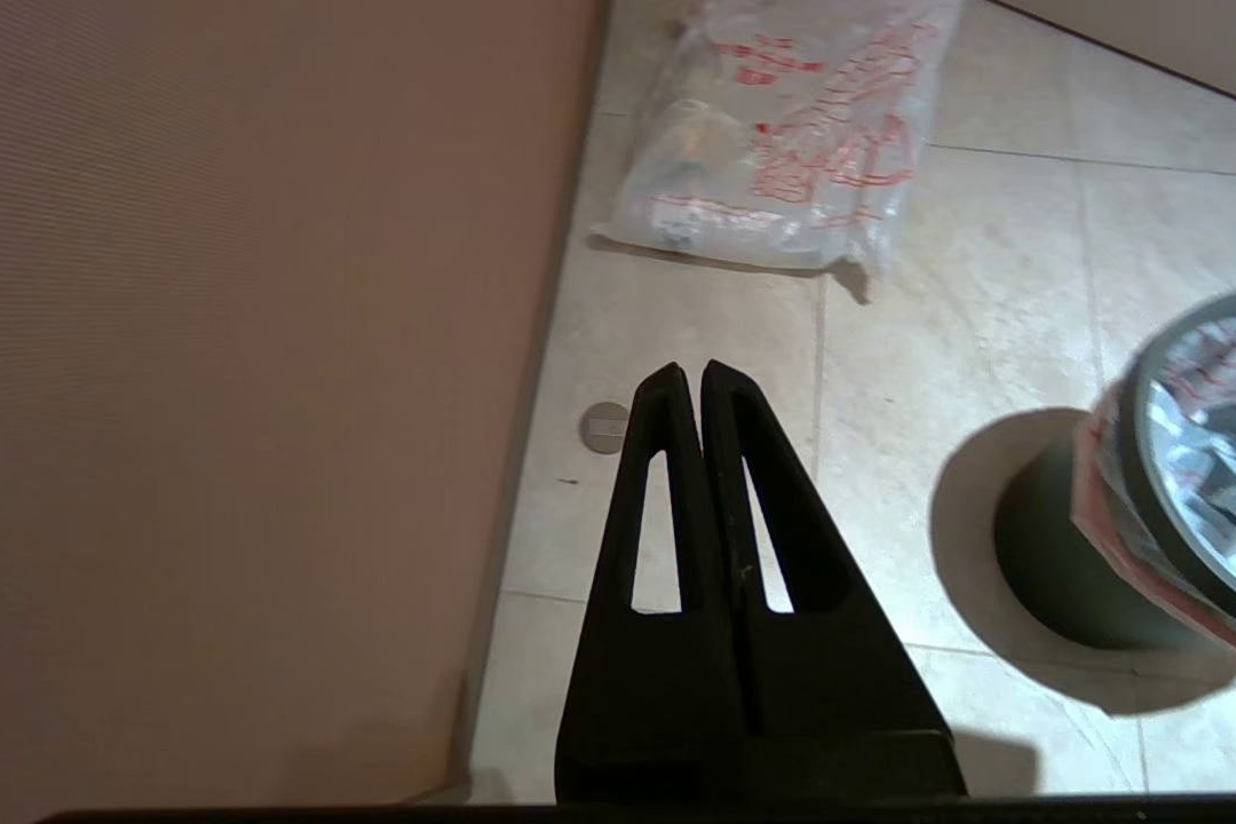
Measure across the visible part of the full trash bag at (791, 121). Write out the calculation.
Real span ≈ 32.3 cm
Edge pixels: (653, 84), (918, 156)
Apparent span = sqrt((918 - 653)^2 + (156 - 84)^2) = 275 px
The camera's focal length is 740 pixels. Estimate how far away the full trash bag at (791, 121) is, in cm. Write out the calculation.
Depth = focal length * real span / apparent span = 740 * 32.3 / 275 = 86.9 cm
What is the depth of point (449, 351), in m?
0.542
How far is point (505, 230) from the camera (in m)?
0.646
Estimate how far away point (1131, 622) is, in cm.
58.9
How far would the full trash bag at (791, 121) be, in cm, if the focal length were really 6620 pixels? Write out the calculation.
Depth = focal length * real span / apparent span = 6620 * 32.3 / 275 = 777.5 cm
